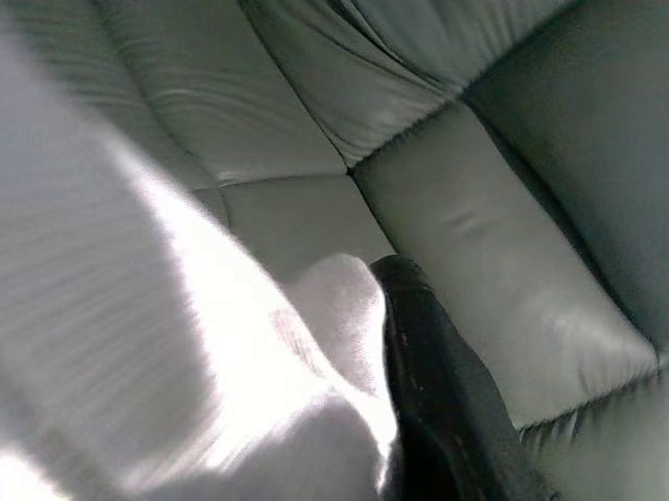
depth of the spot at (x=319, y=323)
Answer:
66mm.
So how far away from us is the spot at (x=132, y=95) in this picture?
Answer:
535mm.
How far away does the spot at (x=473, y=208) sit from the point where this was shot?
Answer:
656mm.
At what distance from the camera does the spot at (x=419, y=41) appear?
Answer:
672mm.
Say how far the spot at (x=319, y=323) is from the spot at (x=419, y=41).
Answer:
707mm.
What's the front-to-back distance from the spot at (x=362, y=350) to the spot at (x=444, y=55), relative to the camera?
Answer:
615mm.
